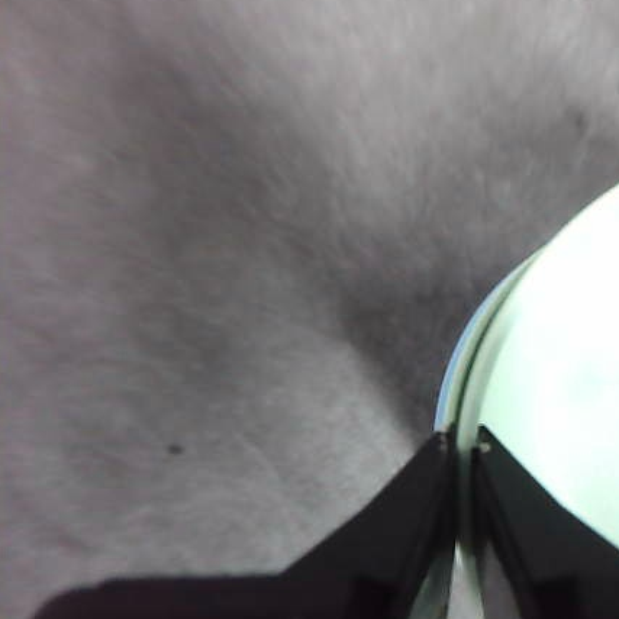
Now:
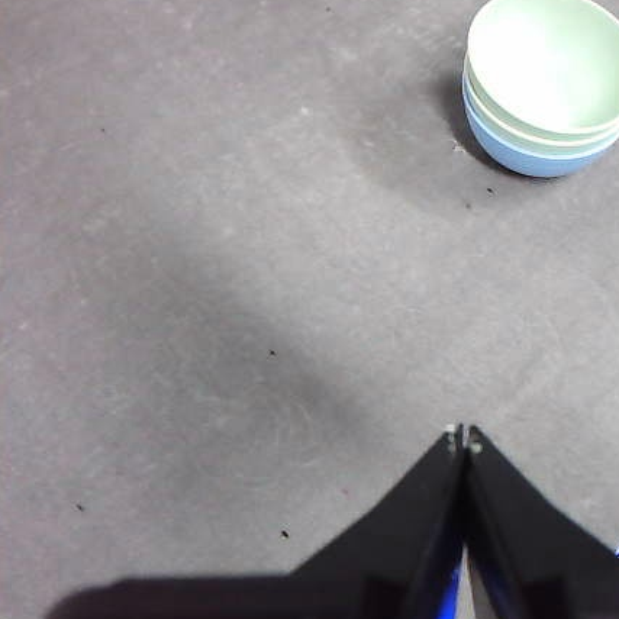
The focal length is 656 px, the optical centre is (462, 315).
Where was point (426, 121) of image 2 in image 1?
out of view
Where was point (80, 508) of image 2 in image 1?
out of view
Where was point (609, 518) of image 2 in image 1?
out of view
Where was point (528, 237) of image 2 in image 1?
out of view
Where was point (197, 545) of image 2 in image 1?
out of view
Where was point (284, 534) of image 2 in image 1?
out of view
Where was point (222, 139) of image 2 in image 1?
out of view
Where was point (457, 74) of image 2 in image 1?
out of view
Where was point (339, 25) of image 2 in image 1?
out of view
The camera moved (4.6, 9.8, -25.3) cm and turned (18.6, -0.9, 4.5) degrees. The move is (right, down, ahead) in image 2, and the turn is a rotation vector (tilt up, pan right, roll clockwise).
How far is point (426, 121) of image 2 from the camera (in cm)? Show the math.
Same point in image 1: out of view, so can't triangulate
Depth ≈ 57.1 cm
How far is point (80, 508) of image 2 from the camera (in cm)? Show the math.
Same point in image 1: out of view, so can't triangulate
Depth ≈ 40.6 cm
